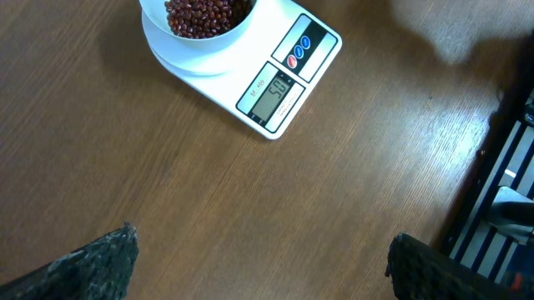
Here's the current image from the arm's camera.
[request] How far up or down in the gripper frame must the TCP shift to be aligned with the bowl at [212, 44]? Roughly is fine.
[reply] 0.05 meters up
[request] How far up or down in the gripper frame must the TCP shift to be aligned with the scale at [259, 76]? Roughly is fine.
[reply] 0.01 meters up
[request] Need the left-right offset of the bowl at [212, 44] wrt the fingertips. Roughly is fine.
[reply] 0.05 meters to the left
[request] How far is the bowl at [212, 44] from where the picture was taken? Roughly is fine.
[reply] 0.27 meters
